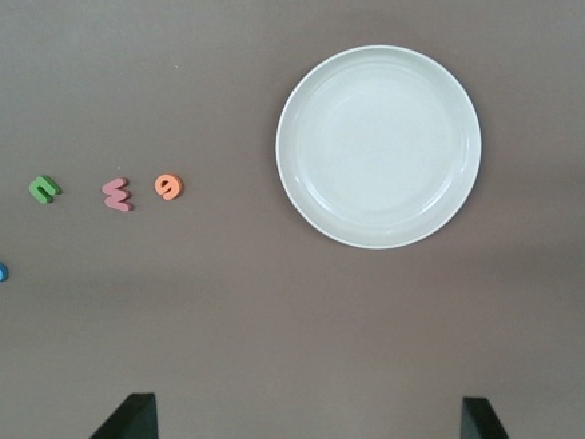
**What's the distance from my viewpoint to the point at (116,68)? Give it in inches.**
20.9in

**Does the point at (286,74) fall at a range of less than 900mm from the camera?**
yes

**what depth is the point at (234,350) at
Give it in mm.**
610mm

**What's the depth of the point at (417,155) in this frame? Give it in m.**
0.511m

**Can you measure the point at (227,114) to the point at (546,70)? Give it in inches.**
12.5in

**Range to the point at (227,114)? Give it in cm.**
53.0cm

